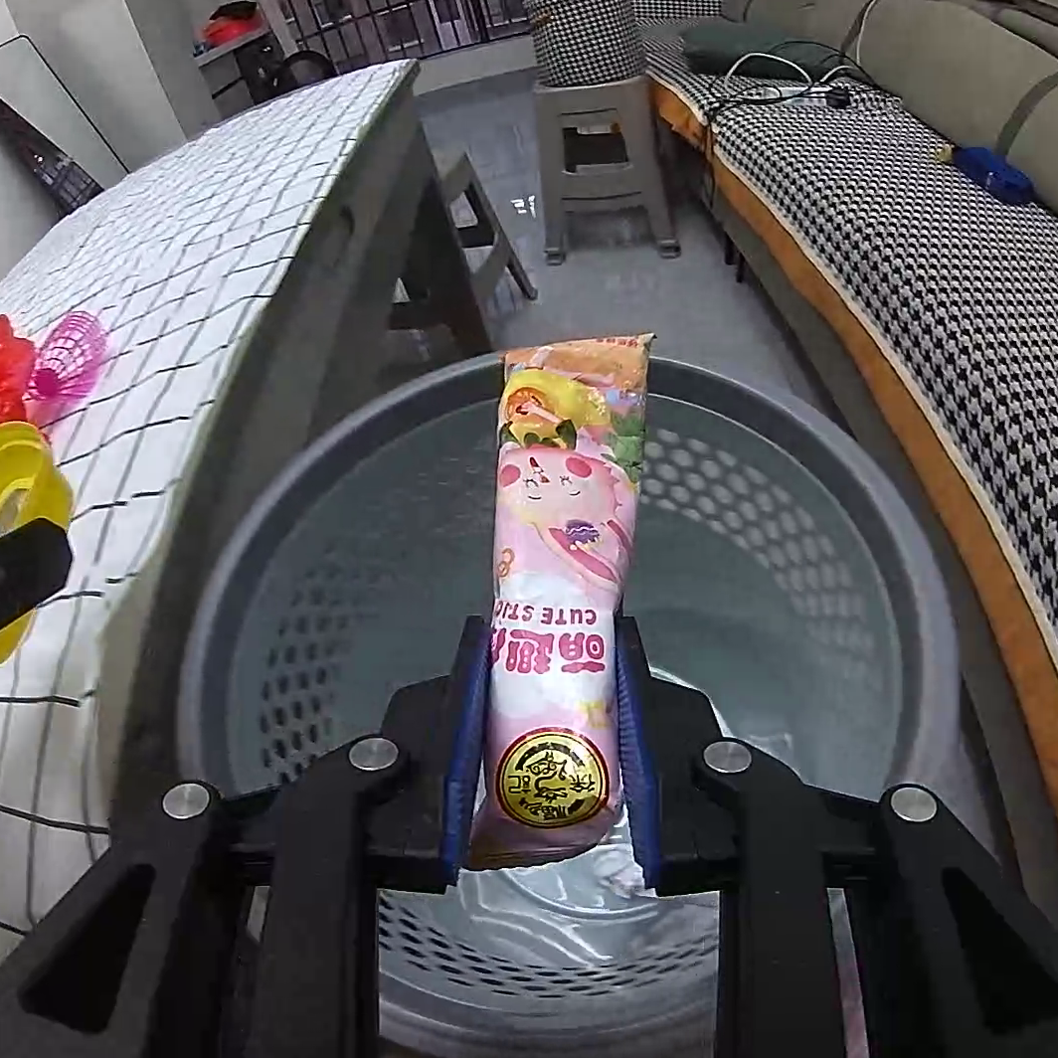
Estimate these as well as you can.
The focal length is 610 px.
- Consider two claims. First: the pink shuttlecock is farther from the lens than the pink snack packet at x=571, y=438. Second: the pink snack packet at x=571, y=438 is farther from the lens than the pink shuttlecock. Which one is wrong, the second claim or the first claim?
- the second claim
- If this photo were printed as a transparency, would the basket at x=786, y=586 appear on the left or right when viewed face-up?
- right
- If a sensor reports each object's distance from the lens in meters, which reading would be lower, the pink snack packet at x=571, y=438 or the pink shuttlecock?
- the pink snack packet
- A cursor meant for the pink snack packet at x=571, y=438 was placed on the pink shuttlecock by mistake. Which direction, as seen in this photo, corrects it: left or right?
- right
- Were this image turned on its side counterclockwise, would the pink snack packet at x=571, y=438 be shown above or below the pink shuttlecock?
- above
